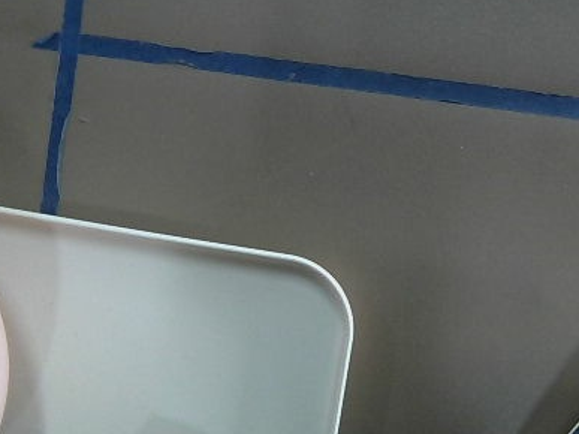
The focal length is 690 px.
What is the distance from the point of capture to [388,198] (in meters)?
0.33

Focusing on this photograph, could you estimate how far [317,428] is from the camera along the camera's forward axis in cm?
33.8

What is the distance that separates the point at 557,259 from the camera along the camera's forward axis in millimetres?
313

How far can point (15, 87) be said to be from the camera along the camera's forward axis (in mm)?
372

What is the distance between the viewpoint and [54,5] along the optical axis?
0.36m

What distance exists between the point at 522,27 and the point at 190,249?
19.1cm

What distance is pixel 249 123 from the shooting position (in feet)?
1.13

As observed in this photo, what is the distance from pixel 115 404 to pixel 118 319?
0.145ft

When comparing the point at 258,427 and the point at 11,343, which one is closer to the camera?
the point at 258,427

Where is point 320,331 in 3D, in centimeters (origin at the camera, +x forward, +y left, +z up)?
(33.6, -1.5, -5.6)

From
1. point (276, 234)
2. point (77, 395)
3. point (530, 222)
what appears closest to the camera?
point (530, 222)

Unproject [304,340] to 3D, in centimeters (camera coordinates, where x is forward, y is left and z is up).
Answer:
(33.9, -0.7, -6.1)

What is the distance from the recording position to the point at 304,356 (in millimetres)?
339

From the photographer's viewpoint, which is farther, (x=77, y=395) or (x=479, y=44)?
(x=77, y=395)

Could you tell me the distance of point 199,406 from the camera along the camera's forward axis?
1.158 feet

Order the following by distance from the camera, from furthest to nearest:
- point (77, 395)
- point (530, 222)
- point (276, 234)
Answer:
point (77, 395) > point (276, 234) > point (530, 222)

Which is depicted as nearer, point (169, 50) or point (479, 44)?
point (479, 44)

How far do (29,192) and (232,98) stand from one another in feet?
0.39

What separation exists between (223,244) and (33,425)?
0.14 metres

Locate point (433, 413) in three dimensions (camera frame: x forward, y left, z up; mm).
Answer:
(329, -70, -96)

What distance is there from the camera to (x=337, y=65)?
0.33m

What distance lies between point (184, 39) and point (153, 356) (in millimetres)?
159

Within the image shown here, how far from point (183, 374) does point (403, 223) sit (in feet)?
0.44
